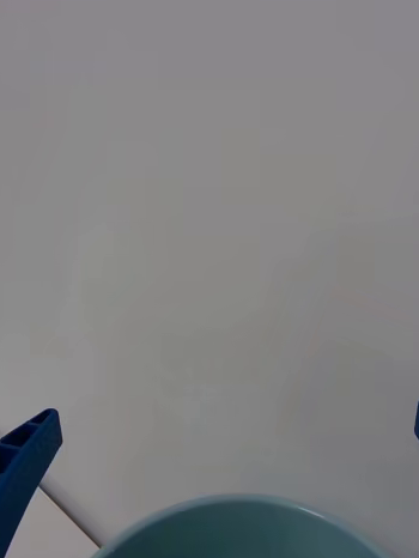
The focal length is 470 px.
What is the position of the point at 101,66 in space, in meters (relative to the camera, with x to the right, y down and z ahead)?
(-0.067, -0.133, 0.297)

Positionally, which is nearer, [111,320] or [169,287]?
[169,287]

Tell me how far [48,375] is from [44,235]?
15.0 cm

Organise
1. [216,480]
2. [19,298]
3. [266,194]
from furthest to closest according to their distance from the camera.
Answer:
[19,298] → [216,480] → [266,194]

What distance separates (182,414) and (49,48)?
10.66 inches

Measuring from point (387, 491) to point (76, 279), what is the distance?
273 mm

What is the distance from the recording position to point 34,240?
1.376ft

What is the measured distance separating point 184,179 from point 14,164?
0.689ft

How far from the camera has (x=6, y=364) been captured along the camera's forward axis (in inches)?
21.47

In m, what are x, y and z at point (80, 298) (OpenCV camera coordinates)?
(-0.104, 0.016, 0.387)

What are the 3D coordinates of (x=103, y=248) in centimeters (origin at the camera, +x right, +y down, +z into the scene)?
(-7.6, -2.2, 34.6)

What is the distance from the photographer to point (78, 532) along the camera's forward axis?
487 mm

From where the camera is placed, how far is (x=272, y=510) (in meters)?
0.242

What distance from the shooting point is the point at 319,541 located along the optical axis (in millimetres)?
234

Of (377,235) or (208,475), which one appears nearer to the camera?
(377,235)

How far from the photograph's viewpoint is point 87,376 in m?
0.413

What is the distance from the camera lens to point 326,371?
0.233 m

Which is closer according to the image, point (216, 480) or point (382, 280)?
point (382, 280)

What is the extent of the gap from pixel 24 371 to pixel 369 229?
429mm

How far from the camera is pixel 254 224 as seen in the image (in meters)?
0.242

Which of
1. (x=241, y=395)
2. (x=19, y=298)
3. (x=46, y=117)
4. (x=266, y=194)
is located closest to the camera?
(x=266, y=194)

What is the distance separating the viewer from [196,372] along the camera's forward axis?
0.305 meters

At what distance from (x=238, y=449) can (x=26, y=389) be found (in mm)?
313
